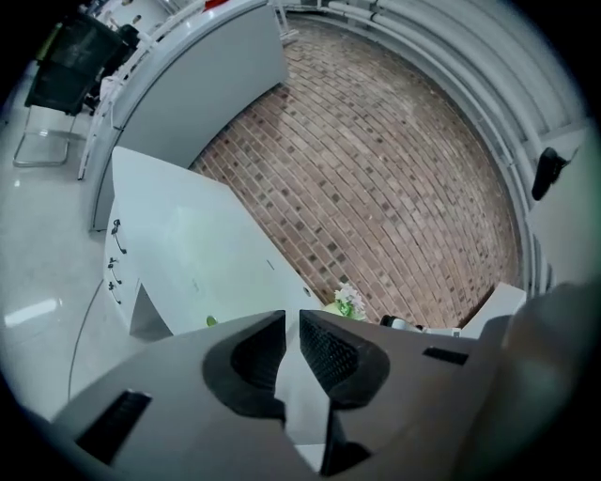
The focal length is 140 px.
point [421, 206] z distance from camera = 24.9 in
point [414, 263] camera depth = 26.3 in
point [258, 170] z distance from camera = 29.3 in
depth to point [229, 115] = 24.9 in
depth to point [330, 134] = 26.3 in
